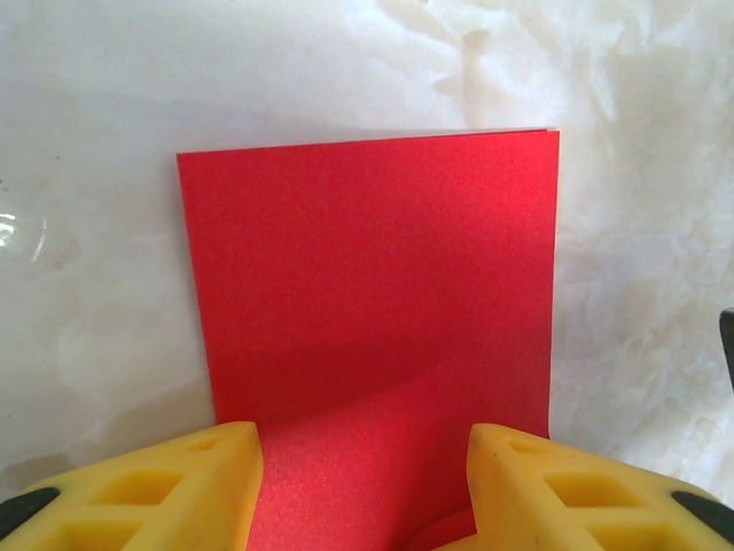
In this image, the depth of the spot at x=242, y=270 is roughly 85mm.
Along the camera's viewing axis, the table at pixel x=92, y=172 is 72mm out.
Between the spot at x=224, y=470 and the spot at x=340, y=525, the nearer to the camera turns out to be the spot at x=224, y=470.
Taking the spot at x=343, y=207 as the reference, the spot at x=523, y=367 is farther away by 37mm.
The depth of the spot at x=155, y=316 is 80mm.
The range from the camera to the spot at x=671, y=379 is 172mm.
